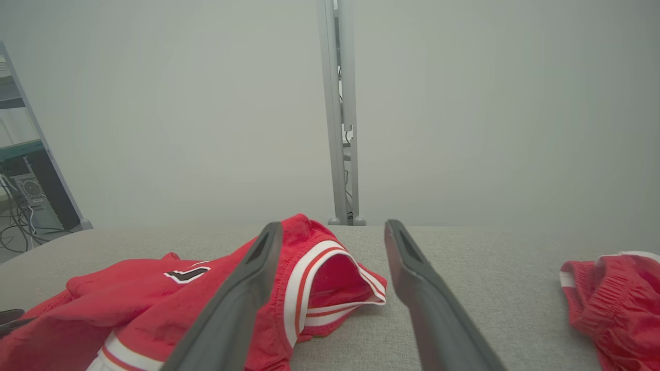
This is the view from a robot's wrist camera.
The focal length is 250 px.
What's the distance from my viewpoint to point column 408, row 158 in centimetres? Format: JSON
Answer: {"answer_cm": 62.7}
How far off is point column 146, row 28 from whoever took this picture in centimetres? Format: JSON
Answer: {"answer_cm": 58.4}
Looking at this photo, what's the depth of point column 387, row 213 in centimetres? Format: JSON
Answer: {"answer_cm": 68.6}
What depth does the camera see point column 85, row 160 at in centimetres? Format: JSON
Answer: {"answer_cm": 72.4}
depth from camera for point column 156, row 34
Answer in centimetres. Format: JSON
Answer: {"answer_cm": 58.9}
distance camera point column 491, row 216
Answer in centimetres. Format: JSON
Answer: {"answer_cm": 63.0}
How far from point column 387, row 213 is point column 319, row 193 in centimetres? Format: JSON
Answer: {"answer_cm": 19.2}
